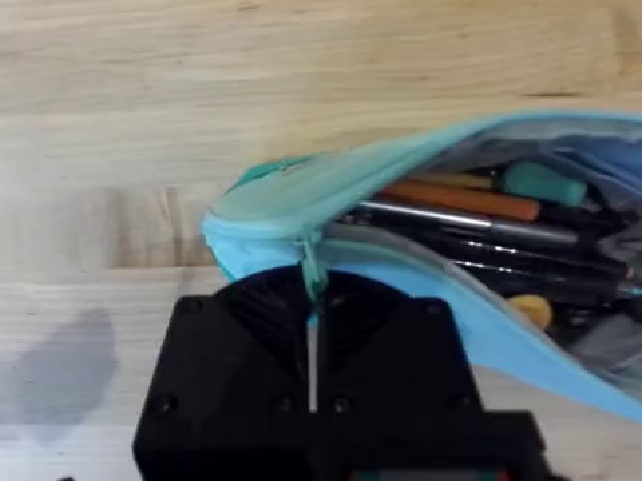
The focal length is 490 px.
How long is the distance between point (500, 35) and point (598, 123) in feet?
0.399

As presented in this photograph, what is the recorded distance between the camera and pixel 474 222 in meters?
0.238

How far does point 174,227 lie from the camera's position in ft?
0.911

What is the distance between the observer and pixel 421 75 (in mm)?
272

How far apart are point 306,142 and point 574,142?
13.4cm

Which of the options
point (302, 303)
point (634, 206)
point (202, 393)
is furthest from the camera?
point (634, 206)

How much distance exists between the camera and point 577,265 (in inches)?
9.57

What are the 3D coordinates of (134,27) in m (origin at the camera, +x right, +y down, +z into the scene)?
(-0.107, -0.123, 0.276)

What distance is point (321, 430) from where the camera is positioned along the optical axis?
0.098 meters

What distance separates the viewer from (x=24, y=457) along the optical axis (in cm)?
28.2

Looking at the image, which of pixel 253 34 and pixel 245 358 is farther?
pixel 253 34

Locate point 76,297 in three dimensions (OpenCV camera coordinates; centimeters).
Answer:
(-14.1, 3.3, 28.0)

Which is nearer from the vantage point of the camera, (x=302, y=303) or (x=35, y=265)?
(x=302, y=303)

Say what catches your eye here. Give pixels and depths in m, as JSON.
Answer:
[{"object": "open bag", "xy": [436, 175], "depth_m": 0.247}]

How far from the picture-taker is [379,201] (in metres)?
0.238

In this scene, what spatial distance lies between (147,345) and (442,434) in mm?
221

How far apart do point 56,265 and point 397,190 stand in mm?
199

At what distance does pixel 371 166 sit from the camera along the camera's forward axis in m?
0.196
